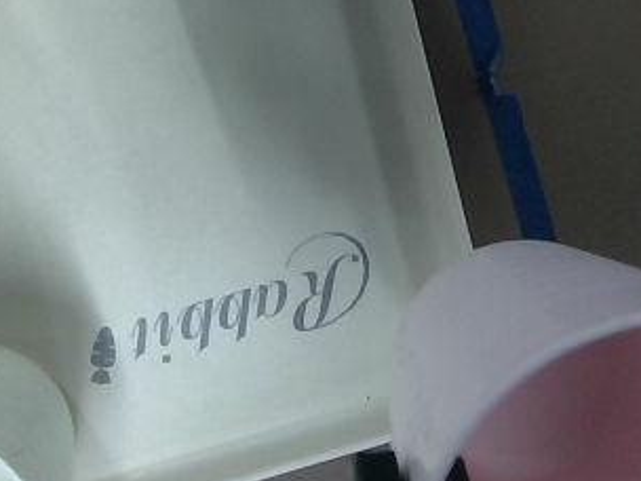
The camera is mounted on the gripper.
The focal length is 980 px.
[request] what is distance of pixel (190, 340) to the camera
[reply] 29.4 cm
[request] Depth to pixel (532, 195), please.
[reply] 29.9 cm
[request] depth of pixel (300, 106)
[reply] 28.3 cm
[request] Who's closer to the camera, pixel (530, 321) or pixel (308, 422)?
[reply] pixel (530, 321)
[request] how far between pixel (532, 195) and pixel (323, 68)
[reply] 7.6 cm
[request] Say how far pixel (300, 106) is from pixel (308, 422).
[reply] 9.7 cm
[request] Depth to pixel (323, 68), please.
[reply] 28.1 cm
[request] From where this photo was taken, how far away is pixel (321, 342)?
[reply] 29.8 cm
